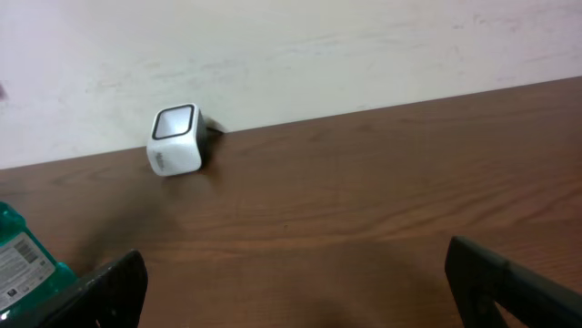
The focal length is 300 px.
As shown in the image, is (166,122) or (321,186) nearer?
(321,186)

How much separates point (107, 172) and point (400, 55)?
600 mm

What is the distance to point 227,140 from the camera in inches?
23.37

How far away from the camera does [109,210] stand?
0.455 metres

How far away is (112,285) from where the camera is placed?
78mm

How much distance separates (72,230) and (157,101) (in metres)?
0.289

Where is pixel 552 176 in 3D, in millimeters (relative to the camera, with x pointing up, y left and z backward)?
(-16, -312, -345)

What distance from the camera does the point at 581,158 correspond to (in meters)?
0.360

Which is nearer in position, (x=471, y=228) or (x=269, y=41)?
(x=471, y=228)

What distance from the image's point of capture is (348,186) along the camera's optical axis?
0.398m

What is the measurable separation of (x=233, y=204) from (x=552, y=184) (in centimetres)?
38.7

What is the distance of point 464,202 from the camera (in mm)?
333

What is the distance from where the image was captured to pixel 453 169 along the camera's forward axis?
1.278ft

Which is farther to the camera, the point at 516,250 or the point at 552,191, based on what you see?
the point at 552,191

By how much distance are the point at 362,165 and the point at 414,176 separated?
0.074 m

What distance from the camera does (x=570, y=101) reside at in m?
0.483

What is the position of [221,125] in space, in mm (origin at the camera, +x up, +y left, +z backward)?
(79, 141, -625)

